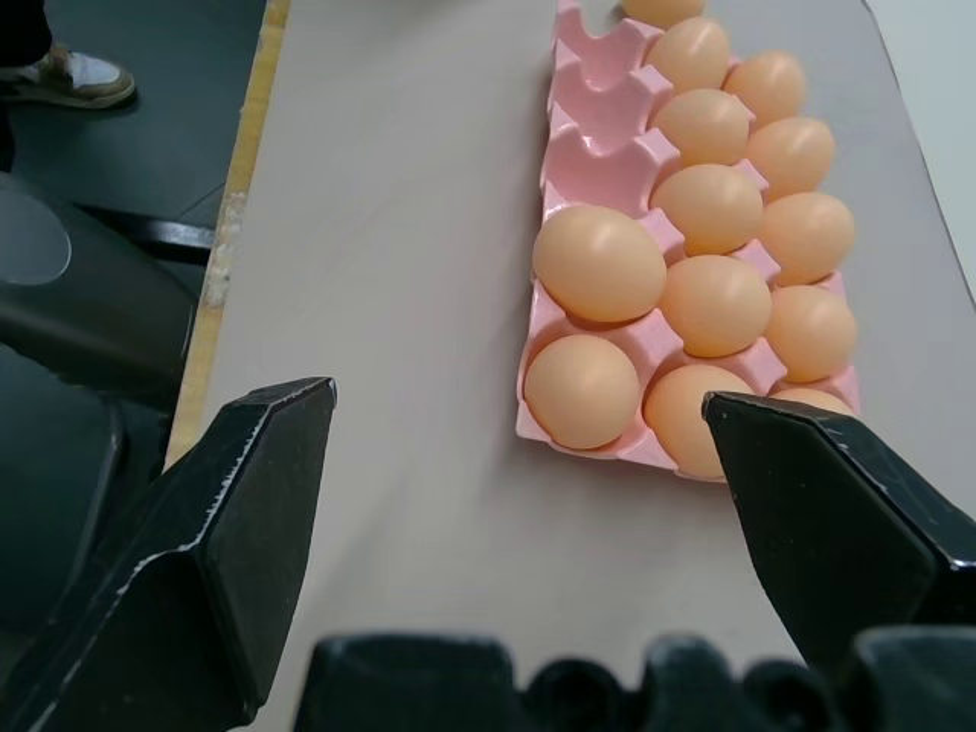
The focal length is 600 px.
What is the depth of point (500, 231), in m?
0.263
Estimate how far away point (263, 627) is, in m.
0.070
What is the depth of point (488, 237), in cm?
26.0
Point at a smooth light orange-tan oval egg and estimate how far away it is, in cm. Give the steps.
Pixel: (712, 202)
Endpoints: (684, 169), (741, 245)
Size in pixels = √((741 − 684)² + (245 − 169)²) = 95 px
Physical size ≈ 3.9 cm
Depth = focal length × physical size / size in pixels = 600 × 3.9 / 95 = 24.6 cm
